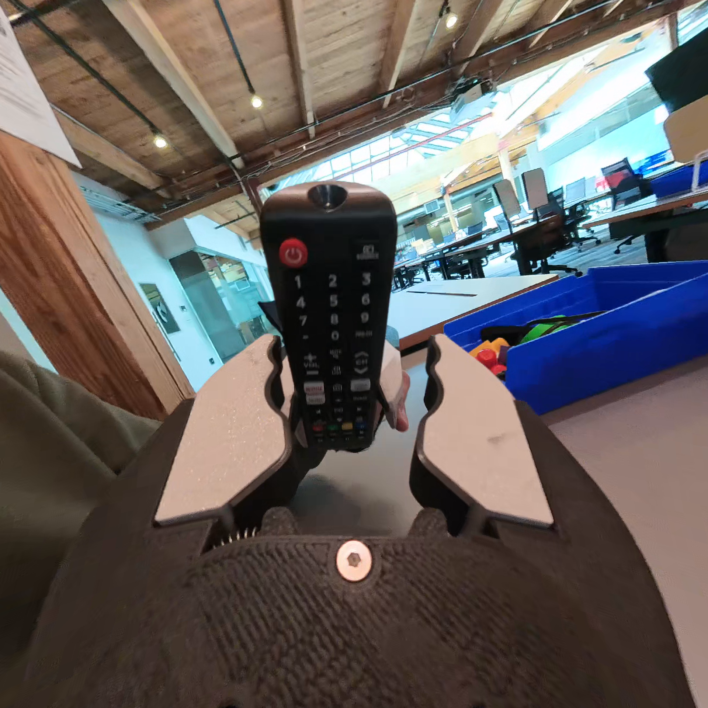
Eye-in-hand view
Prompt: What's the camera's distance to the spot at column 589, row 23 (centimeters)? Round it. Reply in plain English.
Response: The camera sees the spot at column 589, row 23 at a depth of 448 centimeters.

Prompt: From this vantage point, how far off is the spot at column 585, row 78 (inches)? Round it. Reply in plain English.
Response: The distance between the lens and the spot at column 585, row 78 is 193 inches.

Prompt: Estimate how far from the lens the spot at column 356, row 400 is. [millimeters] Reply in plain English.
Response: From where the picture was taken, the spot at column 356, row 400 is about 155 millimeters away.

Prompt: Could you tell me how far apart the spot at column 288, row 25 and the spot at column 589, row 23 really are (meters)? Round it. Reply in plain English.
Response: The segment joining the spot at column 288, row 25 and the spot at column 589, row 23 has a length of 4.79 meters.

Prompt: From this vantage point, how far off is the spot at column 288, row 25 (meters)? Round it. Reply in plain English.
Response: The distance between the lens and the spot at column 288, row 25 is 2.97 meters.

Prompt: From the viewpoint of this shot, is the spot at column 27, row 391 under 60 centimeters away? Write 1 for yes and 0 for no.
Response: 1

